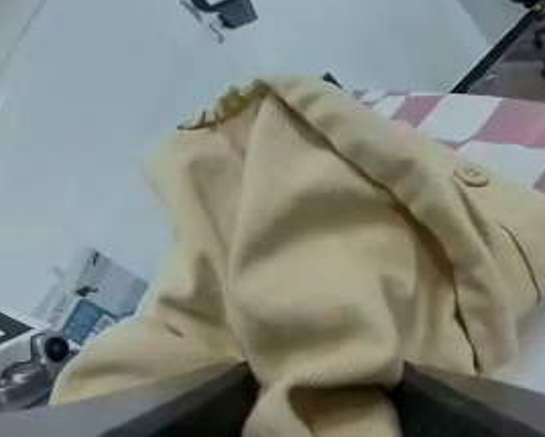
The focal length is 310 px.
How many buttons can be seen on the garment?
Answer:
One
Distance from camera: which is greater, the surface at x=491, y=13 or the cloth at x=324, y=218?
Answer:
The surface at x=491, y=13.
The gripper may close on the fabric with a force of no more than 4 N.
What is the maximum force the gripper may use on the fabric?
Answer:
4 N
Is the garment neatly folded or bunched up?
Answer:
Bunched up
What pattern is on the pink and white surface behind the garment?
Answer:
Checkered
